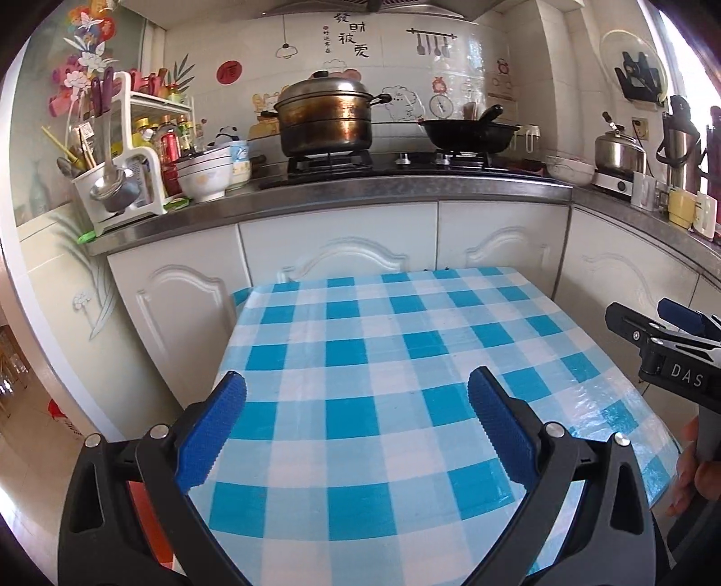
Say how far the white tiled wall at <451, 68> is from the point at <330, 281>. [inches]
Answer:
39.2
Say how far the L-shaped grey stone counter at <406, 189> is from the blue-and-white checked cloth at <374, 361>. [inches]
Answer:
12.7
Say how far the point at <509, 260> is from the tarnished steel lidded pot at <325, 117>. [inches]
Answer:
22.6
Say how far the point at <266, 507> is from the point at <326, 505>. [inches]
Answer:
2.2
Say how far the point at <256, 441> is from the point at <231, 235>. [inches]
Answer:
16.3
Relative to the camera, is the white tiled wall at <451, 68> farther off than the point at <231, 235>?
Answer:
Yep.
